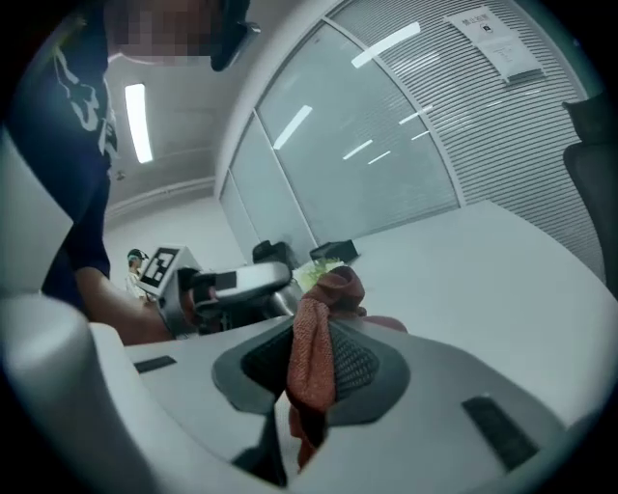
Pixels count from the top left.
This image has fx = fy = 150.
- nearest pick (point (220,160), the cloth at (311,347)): cloth at (311,347)
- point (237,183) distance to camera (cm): 191
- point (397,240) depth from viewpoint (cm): 55
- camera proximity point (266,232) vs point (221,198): point (266,232)
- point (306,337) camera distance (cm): 8
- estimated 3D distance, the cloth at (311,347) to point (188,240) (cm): 326
